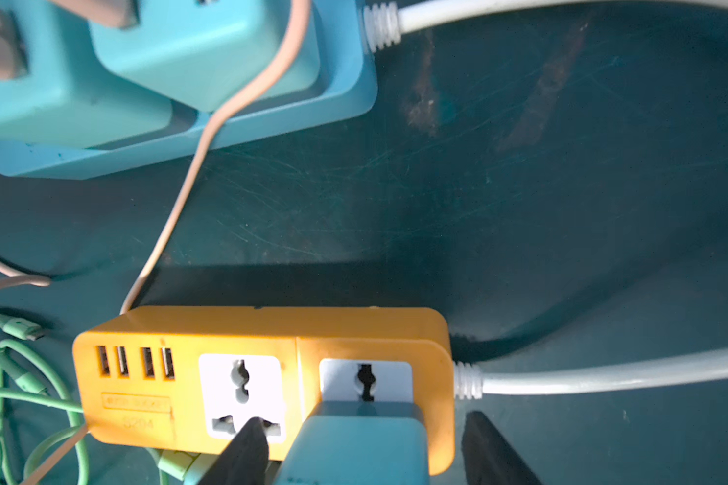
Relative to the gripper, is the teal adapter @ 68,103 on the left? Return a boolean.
True
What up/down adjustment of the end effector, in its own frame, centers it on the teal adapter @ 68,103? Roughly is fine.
Go 0.08 metres up.
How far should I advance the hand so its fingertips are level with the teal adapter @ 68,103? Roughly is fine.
Around 0.02 metres forward.
